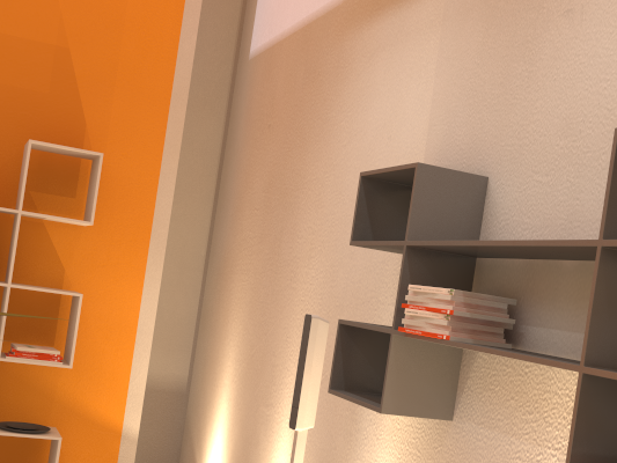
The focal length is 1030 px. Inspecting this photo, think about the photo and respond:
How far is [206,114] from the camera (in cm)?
691

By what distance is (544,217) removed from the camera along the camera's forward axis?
2912mm

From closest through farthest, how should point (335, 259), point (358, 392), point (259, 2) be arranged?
point (358, 392), point (335, 259), point (259, 2)

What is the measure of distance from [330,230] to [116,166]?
2065 mm

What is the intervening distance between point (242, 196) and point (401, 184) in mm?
2558

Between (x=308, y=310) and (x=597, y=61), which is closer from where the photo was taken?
(x=597, y=61)

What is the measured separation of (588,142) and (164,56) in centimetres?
398

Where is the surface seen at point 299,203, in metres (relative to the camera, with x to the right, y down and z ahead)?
(-0.04, -0.14, 5.09)

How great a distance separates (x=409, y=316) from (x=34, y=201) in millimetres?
3581

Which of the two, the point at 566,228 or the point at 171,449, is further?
the point at 171,449

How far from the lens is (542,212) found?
9.61 feet

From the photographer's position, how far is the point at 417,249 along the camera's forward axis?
319 centimetres

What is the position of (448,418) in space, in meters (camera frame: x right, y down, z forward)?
(0.45, 0.60, 3.22)

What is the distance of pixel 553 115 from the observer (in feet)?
9.72

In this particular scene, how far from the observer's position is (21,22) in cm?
606

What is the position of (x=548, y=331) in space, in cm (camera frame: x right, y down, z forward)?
(66, 28, 279)

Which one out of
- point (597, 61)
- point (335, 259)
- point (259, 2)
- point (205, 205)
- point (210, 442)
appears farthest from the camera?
point (205, 205)

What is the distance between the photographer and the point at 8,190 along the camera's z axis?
6017mm

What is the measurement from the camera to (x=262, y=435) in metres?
5.06

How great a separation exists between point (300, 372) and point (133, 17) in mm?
3102

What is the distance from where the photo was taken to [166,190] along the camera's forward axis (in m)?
6.30

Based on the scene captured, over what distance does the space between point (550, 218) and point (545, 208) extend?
4cm

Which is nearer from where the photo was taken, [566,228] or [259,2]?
[566,228]
